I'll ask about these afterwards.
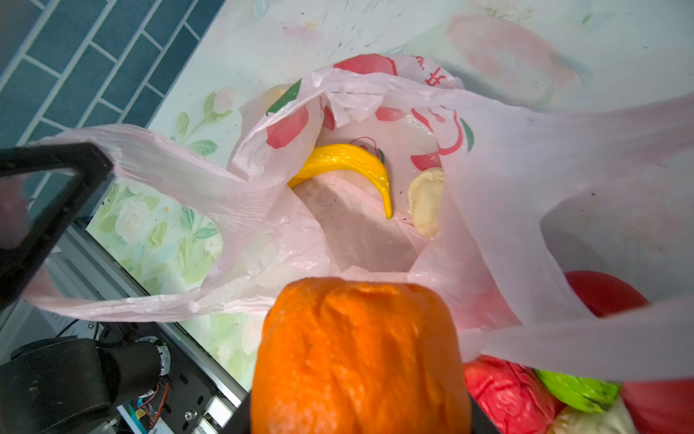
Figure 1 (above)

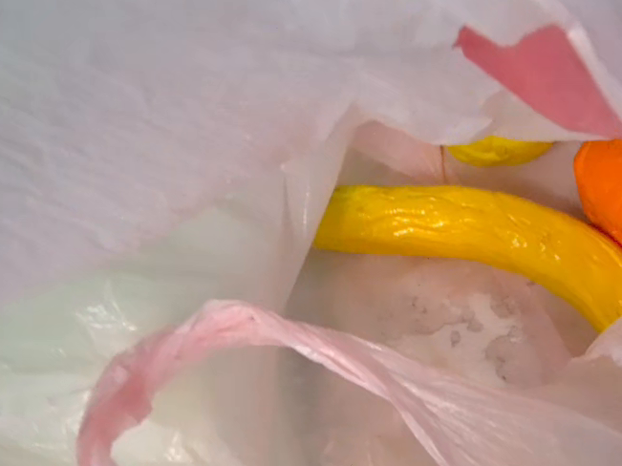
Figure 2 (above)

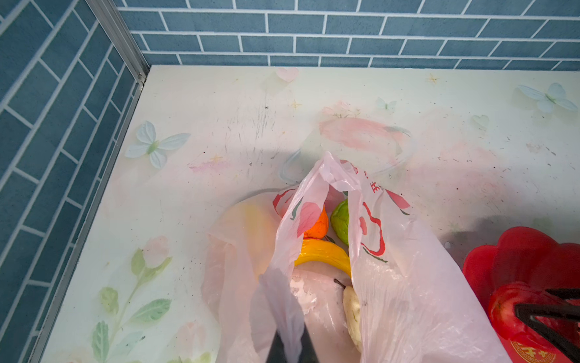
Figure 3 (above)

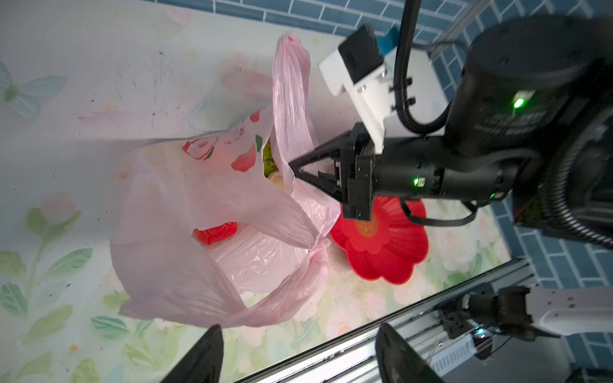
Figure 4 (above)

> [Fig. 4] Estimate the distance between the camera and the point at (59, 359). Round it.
Roughly 11 in.
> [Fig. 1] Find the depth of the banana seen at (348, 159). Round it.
About 12 in.
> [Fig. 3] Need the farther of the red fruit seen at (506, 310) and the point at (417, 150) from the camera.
The point at (417, 150) is deeper.
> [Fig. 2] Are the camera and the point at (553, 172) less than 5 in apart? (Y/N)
N
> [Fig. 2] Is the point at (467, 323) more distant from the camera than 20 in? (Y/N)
N
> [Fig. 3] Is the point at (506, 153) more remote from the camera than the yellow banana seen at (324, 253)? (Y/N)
Y
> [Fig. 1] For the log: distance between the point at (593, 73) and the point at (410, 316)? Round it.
My estimate is 16 in.
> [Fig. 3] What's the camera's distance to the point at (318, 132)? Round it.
Close to 18 in.
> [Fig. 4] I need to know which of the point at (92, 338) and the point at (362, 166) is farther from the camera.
I'd go with the point at (92, 338).
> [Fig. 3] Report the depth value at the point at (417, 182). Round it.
16 in.
